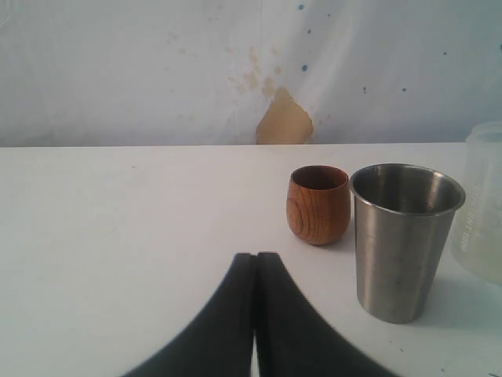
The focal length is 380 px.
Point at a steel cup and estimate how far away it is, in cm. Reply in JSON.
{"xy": [405, 236], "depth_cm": 29.4}
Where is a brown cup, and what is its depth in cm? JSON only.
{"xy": [318, 204], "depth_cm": 40.6}
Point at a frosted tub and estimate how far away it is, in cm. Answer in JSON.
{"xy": [488, 204], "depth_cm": 36.2}
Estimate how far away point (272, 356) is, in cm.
6.8
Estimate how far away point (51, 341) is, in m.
0.337
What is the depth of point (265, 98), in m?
0.716
